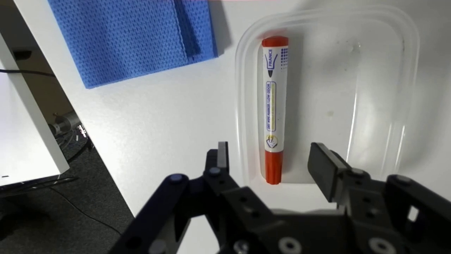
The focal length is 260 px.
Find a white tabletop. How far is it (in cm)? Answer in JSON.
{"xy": [175, 116], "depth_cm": 25.6}
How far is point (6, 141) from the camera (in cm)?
48.6
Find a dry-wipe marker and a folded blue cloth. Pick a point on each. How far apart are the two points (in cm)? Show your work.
Dry-wipe marker: at (275, 102), depth ≈ 21.7 cm
Folded blue cloth: at (134, 38), depth ≈ 22.4 cm
Offset in the image plane ≈ 13.3 cm
Depth offset = 22.4 − 21.7 = 0.7 cm
Straight-line distance = √(offset in the image plane² + depth offset²) = √(13.3² + 0.7²) = 13.3 cm
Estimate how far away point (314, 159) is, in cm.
16.3
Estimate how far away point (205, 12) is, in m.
0.208
